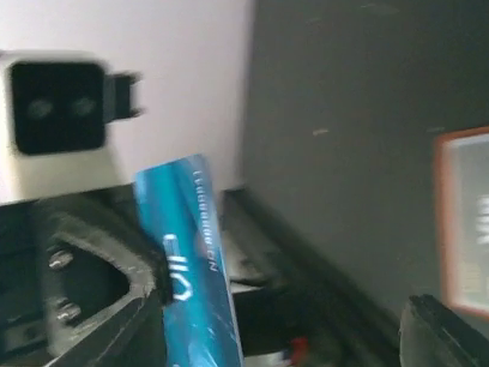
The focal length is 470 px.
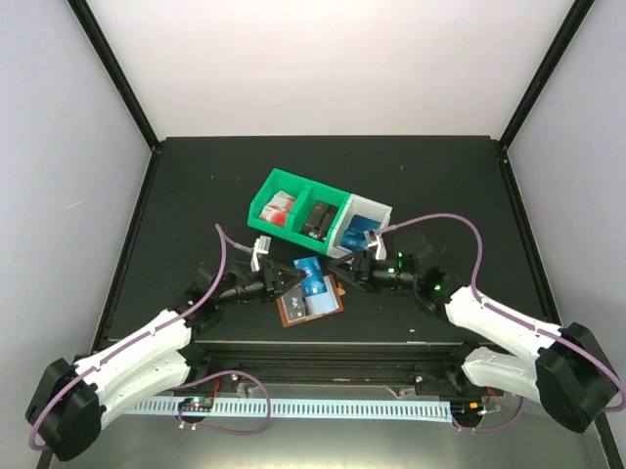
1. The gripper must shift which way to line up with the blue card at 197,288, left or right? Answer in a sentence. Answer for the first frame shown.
Relative to the end effector, the blue card at 197,288 falls on the left.
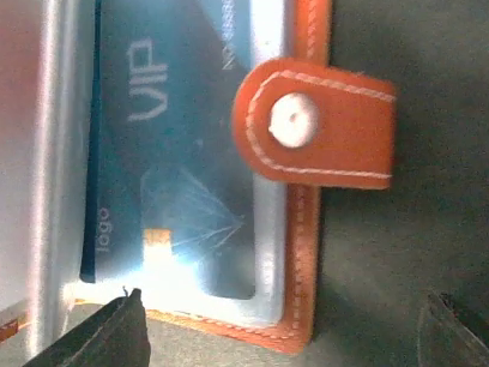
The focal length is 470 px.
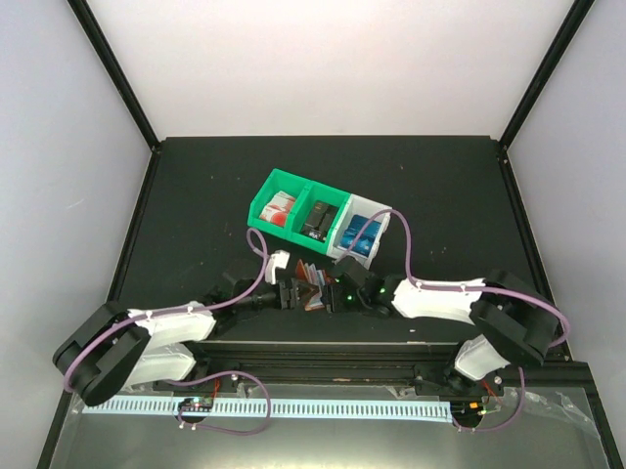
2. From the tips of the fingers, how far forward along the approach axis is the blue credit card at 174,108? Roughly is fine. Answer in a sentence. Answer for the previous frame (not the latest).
For the fingertips to be even with the blue credit card at 174,108, the arm must advance 36 mm.
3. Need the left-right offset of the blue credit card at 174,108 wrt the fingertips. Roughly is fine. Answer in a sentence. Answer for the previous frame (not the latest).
Lining my fingers up with the blue credit card at 174,108 takes a sideways move of 26 mm to the left.
